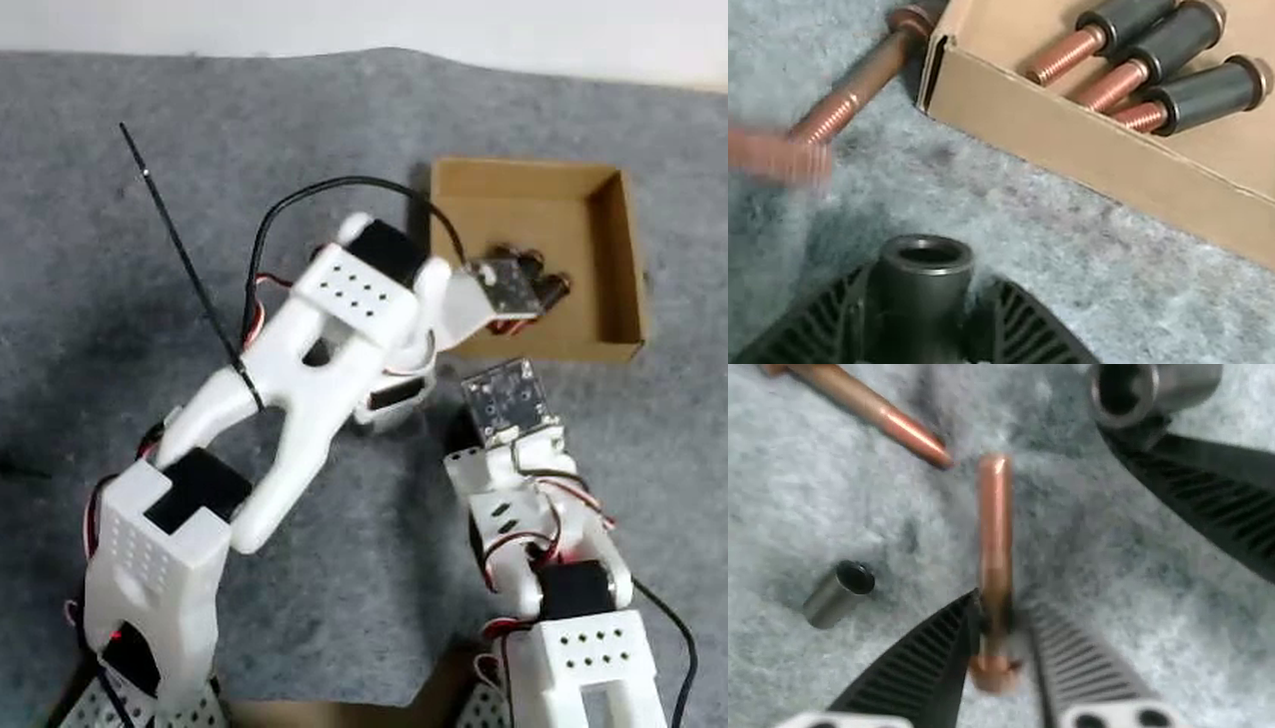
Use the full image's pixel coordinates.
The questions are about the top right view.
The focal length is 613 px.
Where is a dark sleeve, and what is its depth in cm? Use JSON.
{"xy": [916, 345], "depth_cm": 11.2}
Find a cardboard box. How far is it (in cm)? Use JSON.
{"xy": [1118, 160], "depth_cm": 18.4}
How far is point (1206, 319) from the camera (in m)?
0.190
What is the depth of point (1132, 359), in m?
0.178
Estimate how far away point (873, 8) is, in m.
0.217
